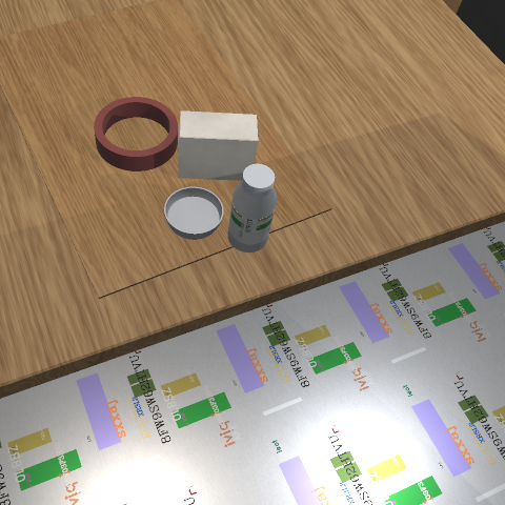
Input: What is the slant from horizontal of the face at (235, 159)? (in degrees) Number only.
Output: 90
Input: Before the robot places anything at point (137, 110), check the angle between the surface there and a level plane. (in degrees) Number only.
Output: 90
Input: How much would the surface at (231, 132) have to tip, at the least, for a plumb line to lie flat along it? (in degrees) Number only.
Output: 90
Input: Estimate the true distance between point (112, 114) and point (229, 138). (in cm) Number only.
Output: 16
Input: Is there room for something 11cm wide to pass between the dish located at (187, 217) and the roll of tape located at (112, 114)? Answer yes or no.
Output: no
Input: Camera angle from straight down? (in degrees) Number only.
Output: 35
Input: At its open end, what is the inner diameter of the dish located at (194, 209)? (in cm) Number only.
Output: 6
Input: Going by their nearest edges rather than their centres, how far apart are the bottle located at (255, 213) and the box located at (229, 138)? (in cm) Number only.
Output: 5
